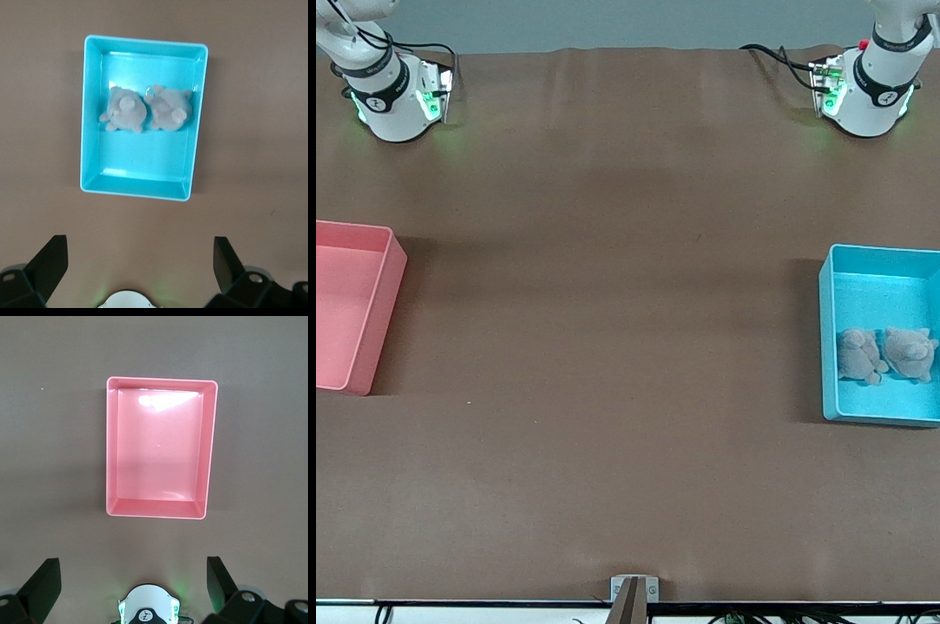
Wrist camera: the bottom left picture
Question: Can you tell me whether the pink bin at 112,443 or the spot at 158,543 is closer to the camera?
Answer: the pink bin at 112,443

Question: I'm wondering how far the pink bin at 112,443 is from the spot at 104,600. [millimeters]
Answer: roughly 511 millimeters

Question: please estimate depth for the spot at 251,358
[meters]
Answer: roughly 0.612 meters

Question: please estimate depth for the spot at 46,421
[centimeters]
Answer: roughly 65.3 centimeters

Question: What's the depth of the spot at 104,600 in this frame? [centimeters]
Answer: roughly 77.9 centimeters

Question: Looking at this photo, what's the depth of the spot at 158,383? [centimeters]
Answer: roughly 57.3 centimeters

